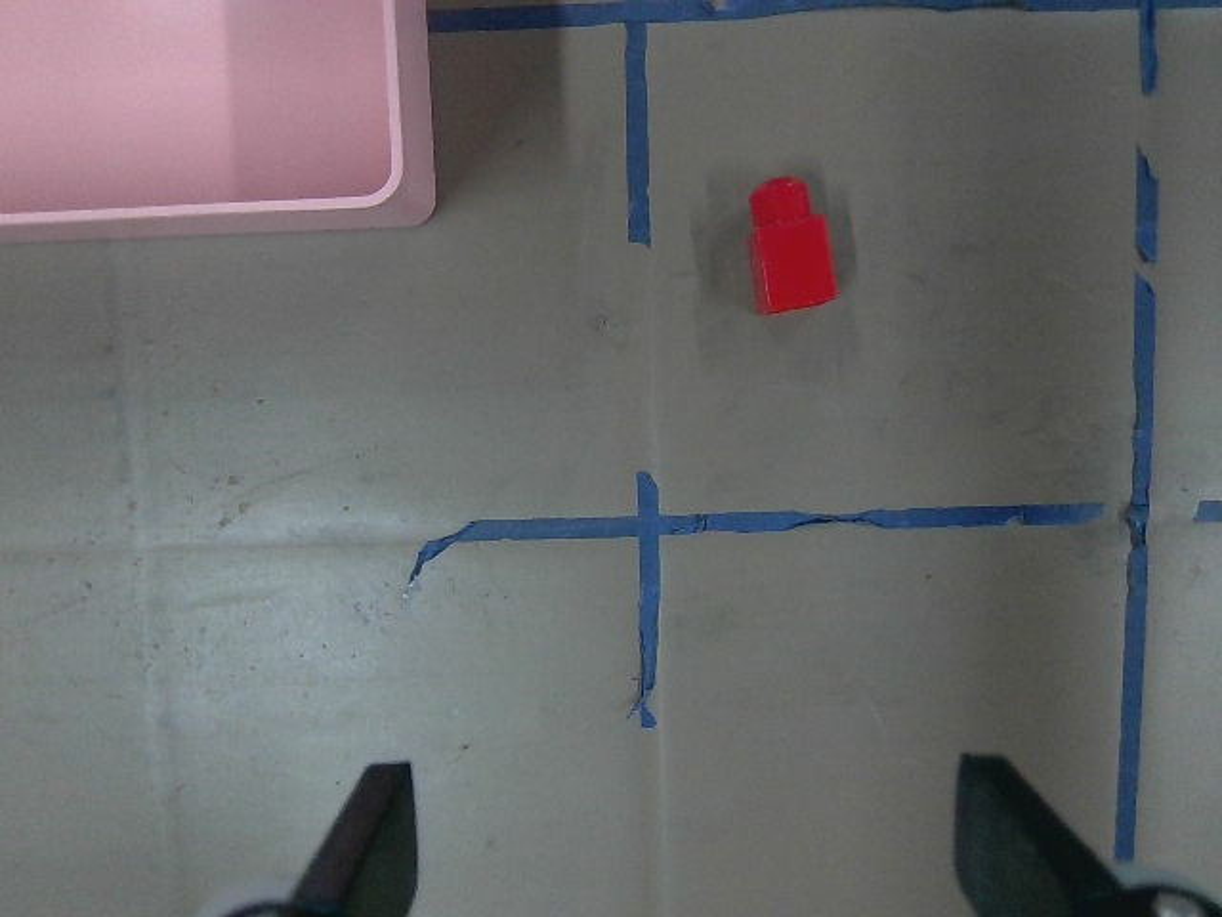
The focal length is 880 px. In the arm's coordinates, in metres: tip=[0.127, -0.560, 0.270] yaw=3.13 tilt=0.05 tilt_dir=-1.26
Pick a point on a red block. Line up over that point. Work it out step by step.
Red block: pixel (791, 243)
Going straight down, the gripper lands at: (652, 554)
Gap right in the image: about 0.062 m
Gap up in the image: about 0.143 m
Image right, in the arm's axes = (cos(yaw), sin(yaw)) = (cos(3.13), sin(3.13)) = (-1.000, 0.012)
Image up, in the arm's axes = (-sin(yaw), cos(yaw)) = (-0.012, -1.000)
Move = gap right * image right + gap up * image up = 0.062 * (-1.000, 0.012) + 0.143 * (-0.012, -1.000) = (-0.064, -0.142) m
New position = tip + move = (0.127, -0.560) + (-0.064, -0.142) = (0.063, -0.702) m
Length of the move = sqrt((-0.064)^2 + (-0.142)^2) = 0.156 m
Lined up before the move (within 0.02 m)? 0.156 >= 0.02, so no
